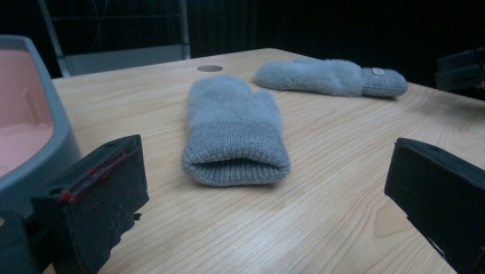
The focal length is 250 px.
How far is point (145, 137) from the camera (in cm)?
25.4
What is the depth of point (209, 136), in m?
0.189
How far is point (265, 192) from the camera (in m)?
0.191
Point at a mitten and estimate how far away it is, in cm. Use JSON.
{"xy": [331, 77], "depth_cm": 37.1}
